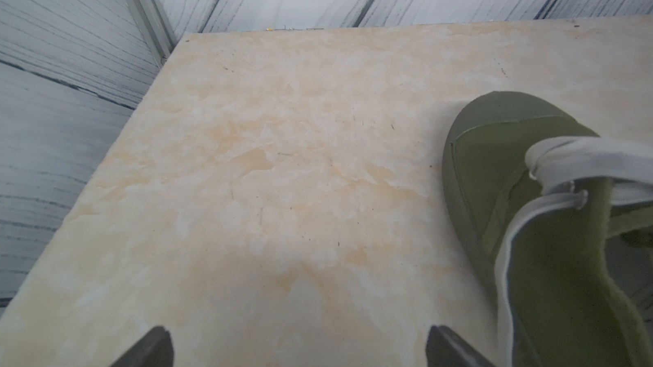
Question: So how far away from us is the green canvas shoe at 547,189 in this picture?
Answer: 12.9 centimetres.

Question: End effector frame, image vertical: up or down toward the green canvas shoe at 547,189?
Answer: Up.

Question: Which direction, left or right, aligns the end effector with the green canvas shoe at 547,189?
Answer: Right.

